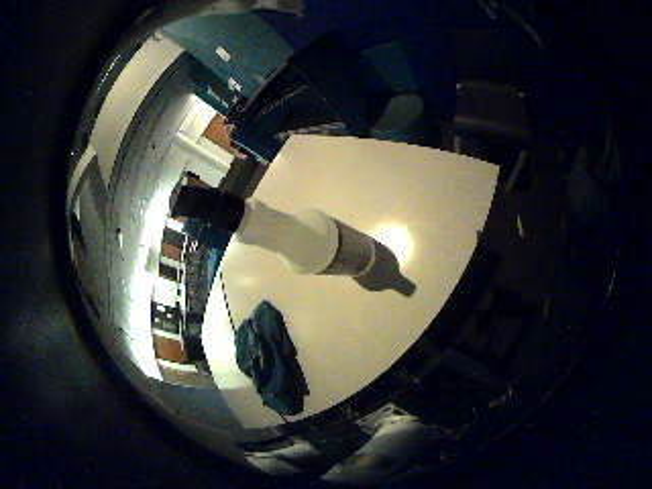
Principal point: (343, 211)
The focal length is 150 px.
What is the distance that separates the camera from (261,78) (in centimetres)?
145.2

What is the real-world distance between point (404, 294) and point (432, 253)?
77 mm

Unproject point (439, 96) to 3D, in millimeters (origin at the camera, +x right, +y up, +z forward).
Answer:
(743, 877, 943)

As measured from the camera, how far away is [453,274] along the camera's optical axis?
0.596 feet

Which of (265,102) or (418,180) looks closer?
(418,180)

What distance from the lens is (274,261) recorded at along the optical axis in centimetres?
40.9

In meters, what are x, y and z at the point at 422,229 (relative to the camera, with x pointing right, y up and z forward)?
(0.124, -0.038, 0.233)

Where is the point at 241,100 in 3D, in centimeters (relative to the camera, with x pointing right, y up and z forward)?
(-168.3, 167.8, 182.1)

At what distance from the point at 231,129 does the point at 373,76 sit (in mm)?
2275

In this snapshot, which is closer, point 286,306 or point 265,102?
point 286,306

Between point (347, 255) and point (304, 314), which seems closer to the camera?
point (347, 255)

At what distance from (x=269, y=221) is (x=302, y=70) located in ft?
3.353

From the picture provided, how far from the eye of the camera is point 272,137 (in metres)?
2.372

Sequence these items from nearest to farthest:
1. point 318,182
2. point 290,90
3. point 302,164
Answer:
point 318,182
point 302,164
point 290,90

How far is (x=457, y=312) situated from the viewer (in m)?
0.296

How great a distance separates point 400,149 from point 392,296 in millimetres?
291

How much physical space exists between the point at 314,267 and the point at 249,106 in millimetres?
2287

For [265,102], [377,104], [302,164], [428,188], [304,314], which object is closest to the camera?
[428,188]

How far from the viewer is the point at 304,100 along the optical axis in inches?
63.76

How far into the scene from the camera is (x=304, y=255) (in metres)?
0.145

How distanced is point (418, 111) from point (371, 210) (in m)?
1.006

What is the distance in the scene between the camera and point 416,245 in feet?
0.751

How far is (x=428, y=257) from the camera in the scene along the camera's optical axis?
0.211 meters
